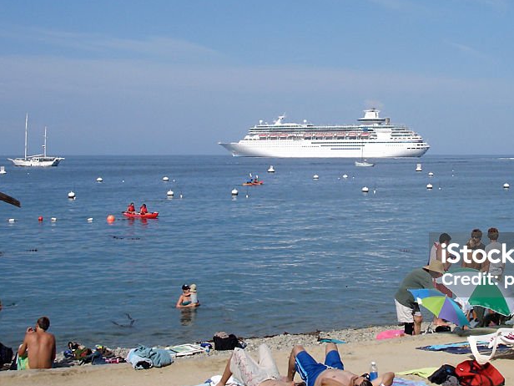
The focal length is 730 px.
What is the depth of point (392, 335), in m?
9.566
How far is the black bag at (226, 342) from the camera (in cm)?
864.8
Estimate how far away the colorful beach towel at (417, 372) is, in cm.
649.2
